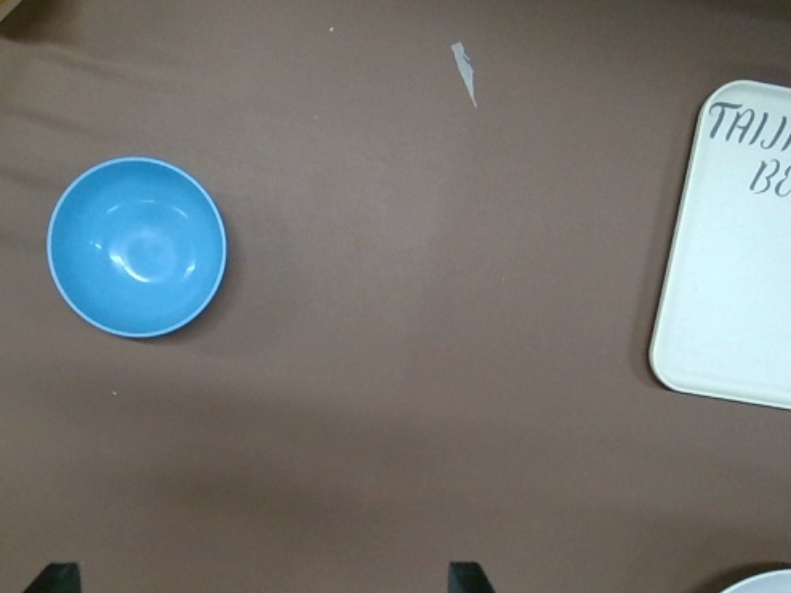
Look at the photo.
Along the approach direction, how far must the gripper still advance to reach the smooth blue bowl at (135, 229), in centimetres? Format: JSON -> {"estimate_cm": 34.7}
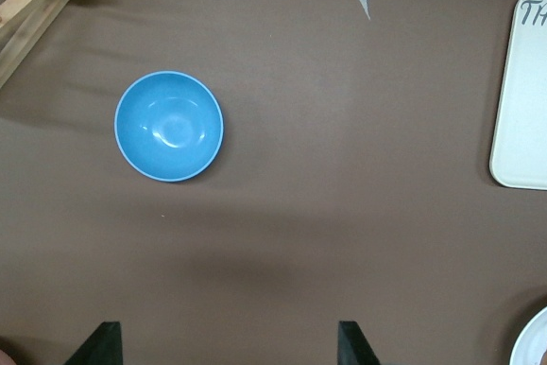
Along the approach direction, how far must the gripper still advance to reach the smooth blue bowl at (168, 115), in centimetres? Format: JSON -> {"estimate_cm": 33.2}
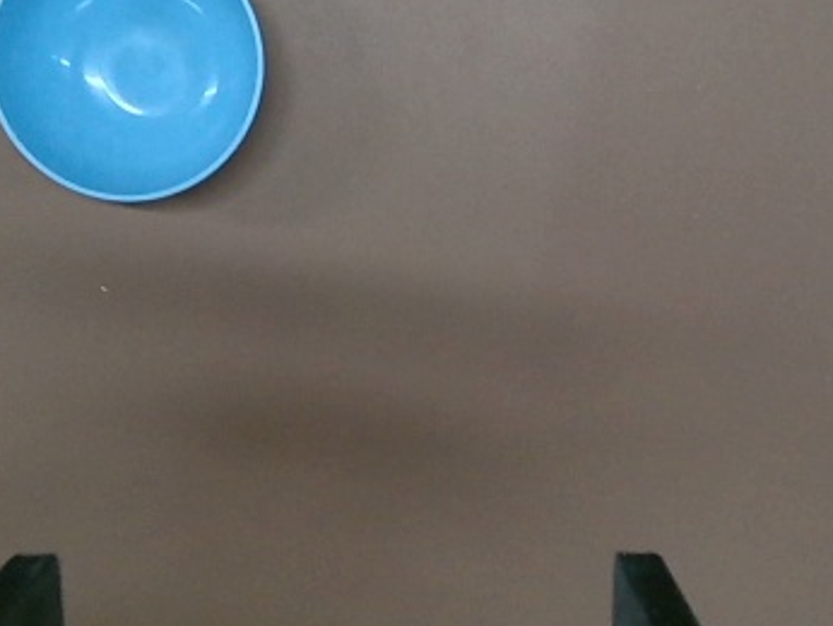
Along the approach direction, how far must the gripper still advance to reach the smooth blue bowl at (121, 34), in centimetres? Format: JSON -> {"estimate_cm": 33.1}
